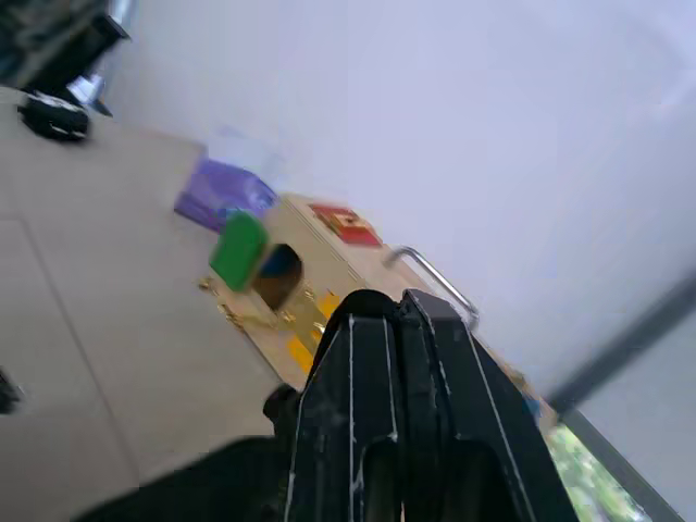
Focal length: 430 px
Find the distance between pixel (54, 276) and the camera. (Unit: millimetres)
345 mm
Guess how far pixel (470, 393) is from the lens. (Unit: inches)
2.5 in
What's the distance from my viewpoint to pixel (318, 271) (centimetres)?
37.0 cm
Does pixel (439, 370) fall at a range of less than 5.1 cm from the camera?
Nope
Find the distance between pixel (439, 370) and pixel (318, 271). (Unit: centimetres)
30.6 cm
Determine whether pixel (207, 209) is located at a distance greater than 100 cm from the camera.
Nope
